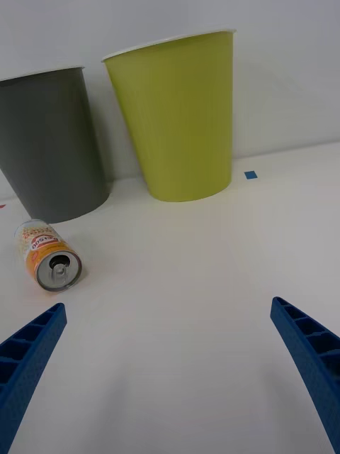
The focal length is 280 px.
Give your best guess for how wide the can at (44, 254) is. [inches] Around 2.0 in, I'd say.
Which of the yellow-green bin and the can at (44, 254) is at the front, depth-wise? I'd say the can.
